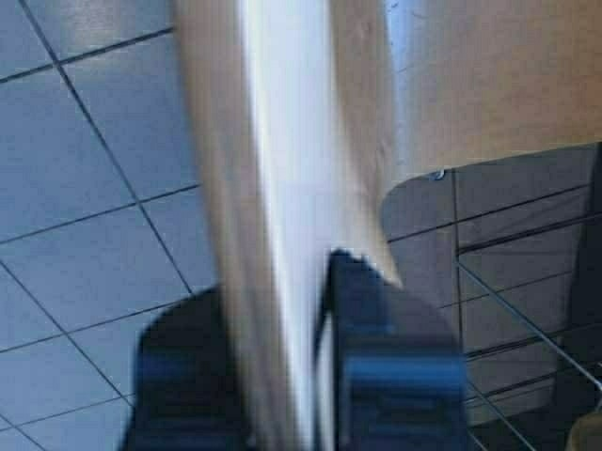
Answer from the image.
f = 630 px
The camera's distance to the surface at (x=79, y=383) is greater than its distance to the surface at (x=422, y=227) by 190 mm.
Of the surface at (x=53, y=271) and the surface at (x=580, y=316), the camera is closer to the surface at (x=53, y=271).
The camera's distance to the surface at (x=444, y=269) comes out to 1253 mm.
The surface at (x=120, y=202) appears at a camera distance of 1020 mm.
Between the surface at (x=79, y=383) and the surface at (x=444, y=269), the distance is 811 mm.
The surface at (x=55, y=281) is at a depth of 1128 mm.
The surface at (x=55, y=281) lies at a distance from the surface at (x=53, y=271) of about 27 mm.
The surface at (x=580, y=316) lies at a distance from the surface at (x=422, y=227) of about 539 mm.
